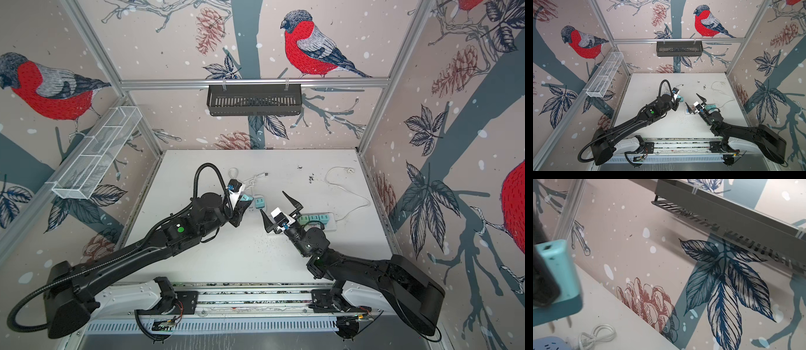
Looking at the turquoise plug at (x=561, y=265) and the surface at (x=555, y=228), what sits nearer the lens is the turquoise plug at (x=561, y=265).
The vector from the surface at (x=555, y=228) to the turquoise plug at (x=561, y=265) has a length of 801 mm.
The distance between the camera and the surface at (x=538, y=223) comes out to 131 mm.
